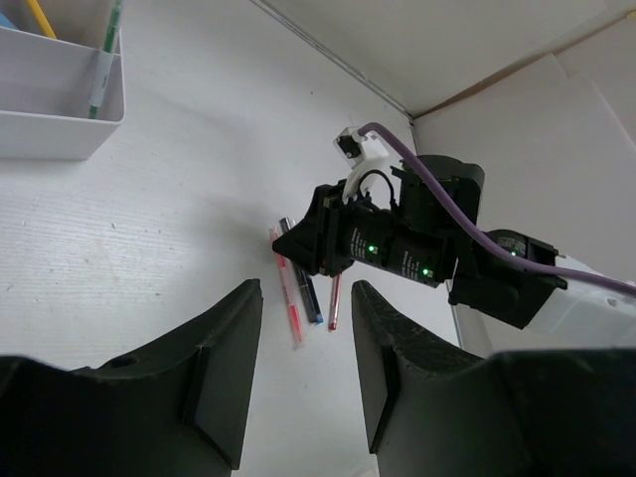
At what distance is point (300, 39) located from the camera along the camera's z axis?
690 mm

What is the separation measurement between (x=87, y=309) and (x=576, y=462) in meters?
0.355

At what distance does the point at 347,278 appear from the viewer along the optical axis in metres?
0.585

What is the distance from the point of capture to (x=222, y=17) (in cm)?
54.6

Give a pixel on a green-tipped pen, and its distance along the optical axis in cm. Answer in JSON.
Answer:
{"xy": [102, 60], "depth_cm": 29.2}

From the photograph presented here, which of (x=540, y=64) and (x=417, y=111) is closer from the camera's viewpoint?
(x=540, y=64)

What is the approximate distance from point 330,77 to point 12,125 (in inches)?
22.46

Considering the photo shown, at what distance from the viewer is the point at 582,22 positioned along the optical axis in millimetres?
749

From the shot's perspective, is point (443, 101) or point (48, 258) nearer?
point (48, 258)

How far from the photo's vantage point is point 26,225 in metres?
0.299

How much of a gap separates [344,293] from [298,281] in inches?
3.70

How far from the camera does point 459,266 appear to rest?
33.2cm

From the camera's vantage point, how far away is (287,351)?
17.99 inches

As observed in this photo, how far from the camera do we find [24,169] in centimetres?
30.9

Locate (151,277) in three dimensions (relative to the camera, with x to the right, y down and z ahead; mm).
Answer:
(-158, 31, 361)

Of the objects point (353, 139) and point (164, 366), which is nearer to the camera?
point (164, 366)

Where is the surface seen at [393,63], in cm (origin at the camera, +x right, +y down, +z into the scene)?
(15.7, -39.4, 84.2)

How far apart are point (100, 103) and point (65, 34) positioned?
62 millimetres
